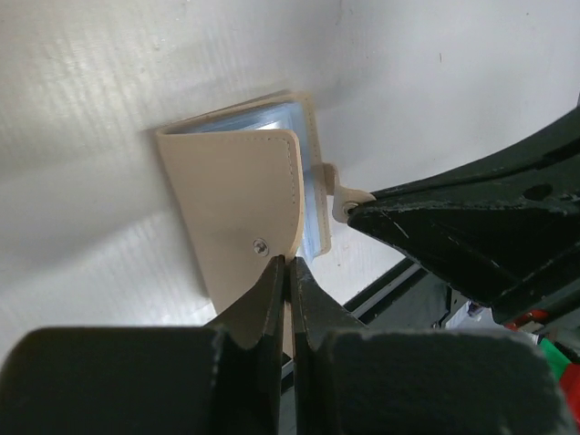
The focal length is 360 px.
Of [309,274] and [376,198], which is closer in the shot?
[309,274]

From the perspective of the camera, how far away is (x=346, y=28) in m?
0.21

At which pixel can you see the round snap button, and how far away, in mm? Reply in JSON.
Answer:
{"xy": [260, 244], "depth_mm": 150}

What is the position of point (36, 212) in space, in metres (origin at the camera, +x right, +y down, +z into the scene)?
(-0.100, -0.002, 0.140)

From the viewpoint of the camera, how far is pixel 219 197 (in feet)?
0.50

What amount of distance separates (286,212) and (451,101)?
0.24 metres

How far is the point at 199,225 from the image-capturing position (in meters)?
0.17

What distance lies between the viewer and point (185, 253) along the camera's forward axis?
18.8 cm

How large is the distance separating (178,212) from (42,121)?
0.222ft

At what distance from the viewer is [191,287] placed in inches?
7.75

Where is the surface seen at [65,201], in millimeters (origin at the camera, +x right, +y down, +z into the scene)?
(-92, -7, 146)

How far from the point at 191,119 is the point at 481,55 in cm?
27.8

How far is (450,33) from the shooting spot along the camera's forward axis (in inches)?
10.94

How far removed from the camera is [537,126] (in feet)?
1.48

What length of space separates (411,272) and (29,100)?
324 millimetres

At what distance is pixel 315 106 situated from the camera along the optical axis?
216mm

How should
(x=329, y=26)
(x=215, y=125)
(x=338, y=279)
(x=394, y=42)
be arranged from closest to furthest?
1. (x=215, y=125)
2. (x=329, y=26)
3. (x=394, y=42)
4. (x=338, y=279)

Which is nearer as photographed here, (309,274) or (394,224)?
(309,274)
